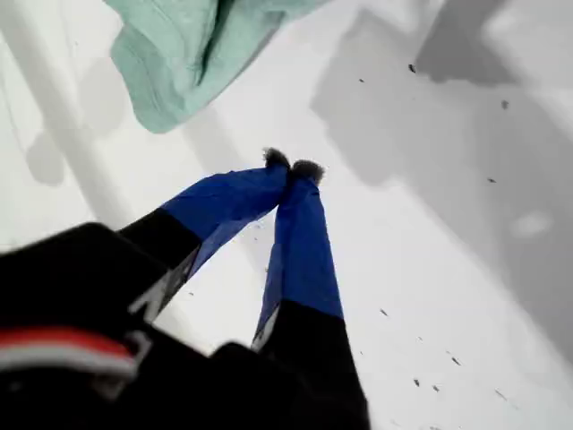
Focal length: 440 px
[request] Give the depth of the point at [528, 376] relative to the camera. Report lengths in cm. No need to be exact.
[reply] 21cm
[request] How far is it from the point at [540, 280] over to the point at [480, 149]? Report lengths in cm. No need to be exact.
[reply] 6cm
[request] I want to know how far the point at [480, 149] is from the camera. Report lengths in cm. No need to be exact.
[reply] 18cm
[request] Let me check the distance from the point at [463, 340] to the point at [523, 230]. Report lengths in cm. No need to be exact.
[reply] 7cm
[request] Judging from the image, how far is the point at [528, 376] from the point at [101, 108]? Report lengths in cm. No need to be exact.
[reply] 34cm
